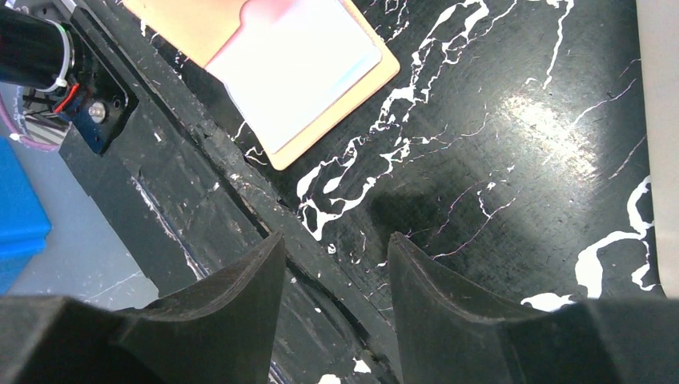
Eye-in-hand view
What's the spatial distance between the spot at column 249, row 362 and the spot at column 393, row 266?
Options: 36 millimeters | 64 millimeters
Answer: 64 millimeters
Give me the direct distance from the spot at column 251, row 186 to the spot at column 35, row 253.
Options: 564 millimeters | 396 millimeters | 803 millimeters | 278 millimeters
Answer: 278 millimeters
Determine whether the spot at column 319, row 250 is positioned at a distance of less than 200 millimeters from the camera.
Options: Yes | No
Answer: No
The spot at column 414, row 156 is how far from the camera?
Options: 328 millimeters | 207 millimeters | 518 millimeters | 820 millimeters
Answer: 207 millimeters
